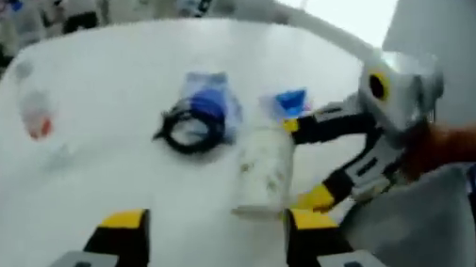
Query: Any idea how wide the white roll is?
[a] 26 millimeters
[b] 49 millimeters
Result: b
Query: Tell me the distance from the viewpoint to the white roll.
[a] 599 millimeters
[b] 184 millimeters
[c] 332 millimeters
Result: b
